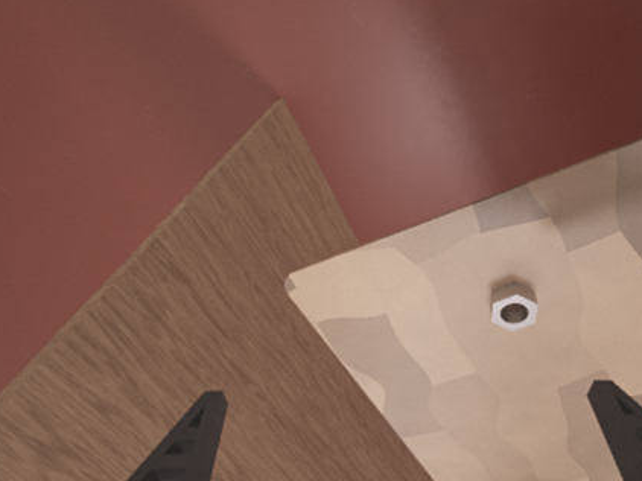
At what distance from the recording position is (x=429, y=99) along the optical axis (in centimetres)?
86.3

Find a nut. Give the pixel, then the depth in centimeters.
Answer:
(516, 314), 16.9 centimeters

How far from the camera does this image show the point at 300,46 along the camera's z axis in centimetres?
86.7

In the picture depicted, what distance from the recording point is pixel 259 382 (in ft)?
1.981

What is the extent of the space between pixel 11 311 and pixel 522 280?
66.95 inches

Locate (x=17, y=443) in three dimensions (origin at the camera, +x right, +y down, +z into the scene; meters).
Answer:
(-0.216, 0.147, 0.346)

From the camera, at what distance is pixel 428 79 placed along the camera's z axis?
844mm

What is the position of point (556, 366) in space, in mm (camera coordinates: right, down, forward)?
(102, 54, 184)

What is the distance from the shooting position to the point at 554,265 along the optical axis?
158mm

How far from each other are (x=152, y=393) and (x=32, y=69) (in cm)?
86.2

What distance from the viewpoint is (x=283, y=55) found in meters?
0.883

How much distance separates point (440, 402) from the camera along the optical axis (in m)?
0.213

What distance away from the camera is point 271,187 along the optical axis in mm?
783
